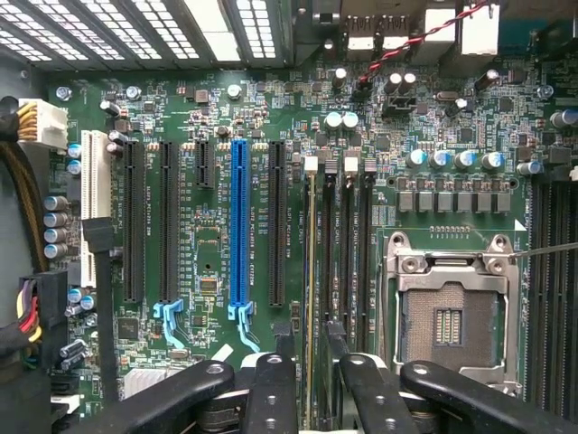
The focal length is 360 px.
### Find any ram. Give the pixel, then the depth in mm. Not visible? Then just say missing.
x=311, y=271, 199 mm

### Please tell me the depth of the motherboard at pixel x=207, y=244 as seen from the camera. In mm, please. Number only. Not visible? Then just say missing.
205

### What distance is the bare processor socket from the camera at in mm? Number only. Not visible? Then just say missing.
196

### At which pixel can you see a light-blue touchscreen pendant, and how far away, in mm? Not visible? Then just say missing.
missing

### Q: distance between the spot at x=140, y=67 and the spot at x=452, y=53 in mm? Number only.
168

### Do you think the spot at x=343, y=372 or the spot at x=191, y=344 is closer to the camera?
spot at x=343, y=372

